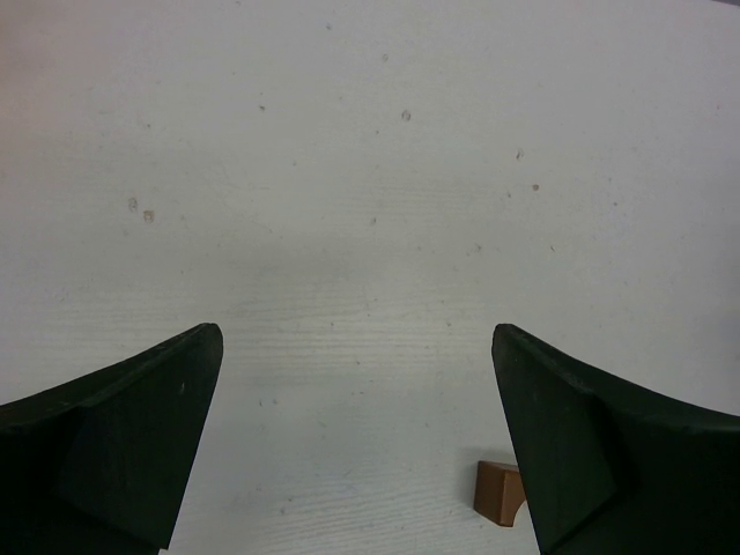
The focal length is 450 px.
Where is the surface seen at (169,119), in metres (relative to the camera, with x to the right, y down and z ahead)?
(-0.127, -0.098, 0.272)

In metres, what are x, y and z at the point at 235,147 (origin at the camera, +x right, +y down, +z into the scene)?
(-0.088, -0.083, 0.279)

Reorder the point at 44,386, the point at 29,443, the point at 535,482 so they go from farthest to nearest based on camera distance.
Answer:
the point at 44,386 → the point at 535,482 → the point at 29,443

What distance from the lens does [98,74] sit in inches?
10.51

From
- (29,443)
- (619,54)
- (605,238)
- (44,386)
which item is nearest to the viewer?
(29,443)

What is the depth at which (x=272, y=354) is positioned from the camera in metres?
0.259

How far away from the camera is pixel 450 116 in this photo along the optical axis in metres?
0.325

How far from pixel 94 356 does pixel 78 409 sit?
7.33 inches

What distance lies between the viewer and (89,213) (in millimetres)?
250

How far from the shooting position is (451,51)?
13.28 inches

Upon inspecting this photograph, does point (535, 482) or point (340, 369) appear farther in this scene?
point (340, 369)

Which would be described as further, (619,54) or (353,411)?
(619,54)

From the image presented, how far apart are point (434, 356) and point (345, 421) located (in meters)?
0.068

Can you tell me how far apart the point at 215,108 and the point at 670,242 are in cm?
35.3

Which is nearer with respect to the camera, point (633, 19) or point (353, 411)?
point (353, 411)

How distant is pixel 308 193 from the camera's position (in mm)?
285

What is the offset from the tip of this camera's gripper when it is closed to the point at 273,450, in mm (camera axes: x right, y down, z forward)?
(-50, 70, 101)

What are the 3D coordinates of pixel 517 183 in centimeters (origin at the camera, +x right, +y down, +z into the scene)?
(10.2, -7.1, 32.8)

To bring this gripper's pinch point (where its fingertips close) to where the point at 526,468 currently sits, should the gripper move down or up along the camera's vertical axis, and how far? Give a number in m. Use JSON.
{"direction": "down", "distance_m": 0.026}

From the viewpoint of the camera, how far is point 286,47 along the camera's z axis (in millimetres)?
302

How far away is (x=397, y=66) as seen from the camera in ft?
1.056

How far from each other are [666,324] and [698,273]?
59 mm

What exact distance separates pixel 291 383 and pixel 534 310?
0.560 feet

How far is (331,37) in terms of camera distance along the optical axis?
313 mm

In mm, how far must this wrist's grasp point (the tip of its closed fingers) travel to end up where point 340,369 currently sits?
124

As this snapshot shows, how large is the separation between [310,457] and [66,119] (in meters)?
0.239

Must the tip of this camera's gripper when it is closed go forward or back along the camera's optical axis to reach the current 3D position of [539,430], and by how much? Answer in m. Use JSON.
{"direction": "back", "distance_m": 0.037}
